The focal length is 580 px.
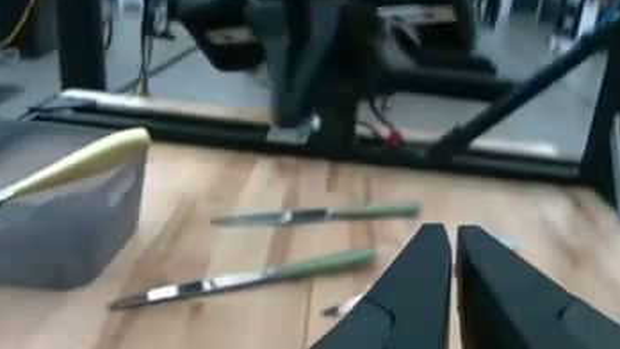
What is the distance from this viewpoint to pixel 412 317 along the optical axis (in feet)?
0.22

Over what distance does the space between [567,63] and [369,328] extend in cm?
72.2

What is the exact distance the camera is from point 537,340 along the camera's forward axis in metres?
0.06

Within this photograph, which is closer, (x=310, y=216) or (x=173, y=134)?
(x=310, y=216)

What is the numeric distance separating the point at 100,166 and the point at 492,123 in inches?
18.63

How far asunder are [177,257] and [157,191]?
133mm

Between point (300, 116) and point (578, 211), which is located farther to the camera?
point (578, 211)

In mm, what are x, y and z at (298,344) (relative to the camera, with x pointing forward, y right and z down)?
(416, -6, 119)

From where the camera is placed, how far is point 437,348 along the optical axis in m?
0.06

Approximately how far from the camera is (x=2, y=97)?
11.601 feet

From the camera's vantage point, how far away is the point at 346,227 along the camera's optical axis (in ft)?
1.92

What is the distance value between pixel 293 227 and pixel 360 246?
7.1 centimetres

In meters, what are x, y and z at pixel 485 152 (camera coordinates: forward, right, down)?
(0.785, 0.247, -0.031)

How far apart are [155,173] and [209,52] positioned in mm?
295

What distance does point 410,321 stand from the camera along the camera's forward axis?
67 millimetres

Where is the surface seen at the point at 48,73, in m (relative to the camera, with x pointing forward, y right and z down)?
(4.030, -1.674, -0.663)

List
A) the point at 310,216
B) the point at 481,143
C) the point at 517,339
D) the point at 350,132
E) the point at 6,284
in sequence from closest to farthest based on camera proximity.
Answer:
the point at 517,339
the point at 6,284
the point at 310,216
the point at 350,132
the point at 481,143

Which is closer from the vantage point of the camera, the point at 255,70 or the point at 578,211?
the point at 255,70

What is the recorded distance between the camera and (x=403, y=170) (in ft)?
2.44

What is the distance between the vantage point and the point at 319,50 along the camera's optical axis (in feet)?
1.06

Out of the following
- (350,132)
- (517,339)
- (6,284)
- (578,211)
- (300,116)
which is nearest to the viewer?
(517,339)

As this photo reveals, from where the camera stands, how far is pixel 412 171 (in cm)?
73.9
